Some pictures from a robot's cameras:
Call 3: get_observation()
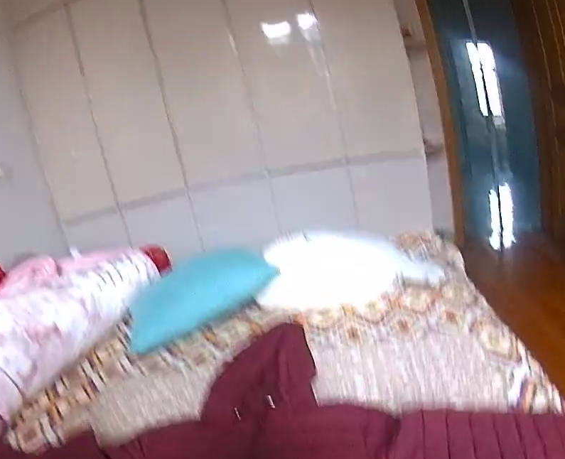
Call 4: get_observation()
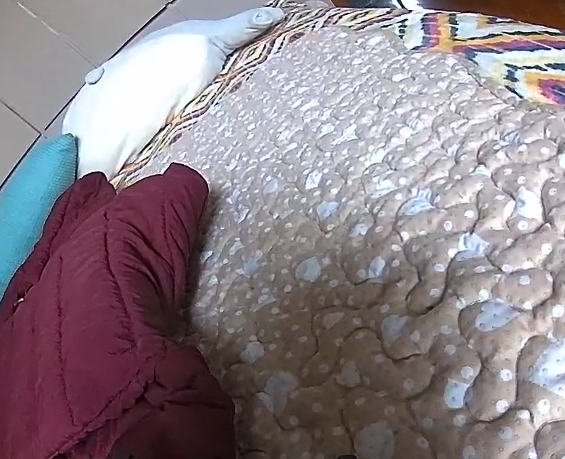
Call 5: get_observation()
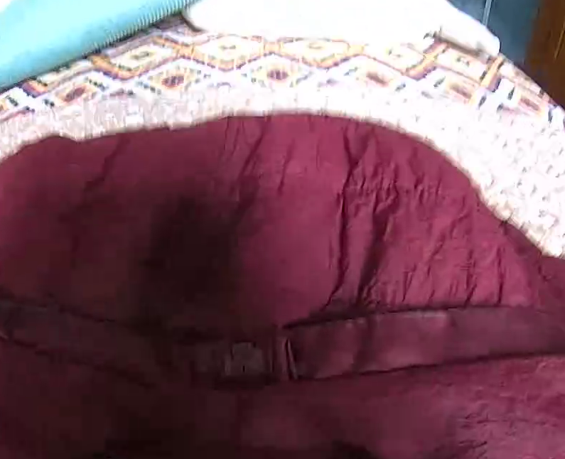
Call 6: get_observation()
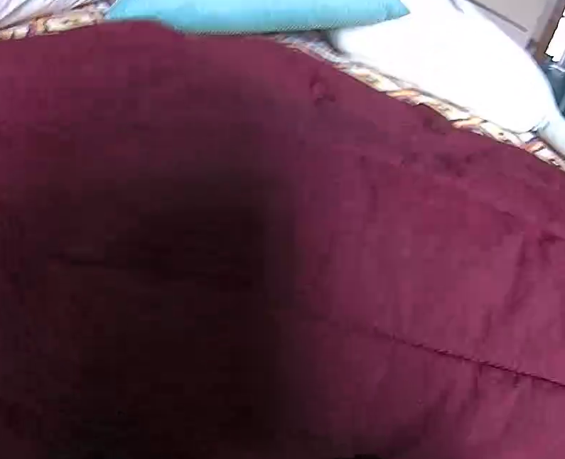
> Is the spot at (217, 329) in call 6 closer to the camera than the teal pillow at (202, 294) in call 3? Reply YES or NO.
YES
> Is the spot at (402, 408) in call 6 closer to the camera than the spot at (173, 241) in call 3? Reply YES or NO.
YES
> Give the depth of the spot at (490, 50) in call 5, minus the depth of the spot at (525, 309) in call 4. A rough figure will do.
0.6 meters
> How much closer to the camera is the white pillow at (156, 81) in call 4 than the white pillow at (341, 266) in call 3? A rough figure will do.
0.4 meters
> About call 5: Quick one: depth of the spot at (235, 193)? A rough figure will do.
0.2 meters
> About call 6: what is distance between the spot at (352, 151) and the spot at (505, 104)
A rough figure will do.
0.7 meters
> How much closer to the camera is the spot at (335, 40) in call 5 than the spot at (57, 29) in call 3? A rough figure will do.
1.5 meters
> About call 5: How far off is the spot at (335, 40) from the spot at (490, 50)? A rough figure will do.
0.3 meters
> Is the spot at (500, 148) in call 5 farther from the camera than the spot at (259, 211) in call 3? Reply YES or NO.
NO
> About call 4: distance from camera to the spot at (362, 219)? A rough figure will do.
0.2 meters
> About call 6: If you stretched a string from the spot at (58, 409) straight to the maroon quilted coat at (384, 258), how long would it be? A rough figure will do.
0.1 meters
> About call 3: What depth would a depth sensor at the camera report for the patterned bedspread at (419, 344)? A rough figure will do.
0.8 meters
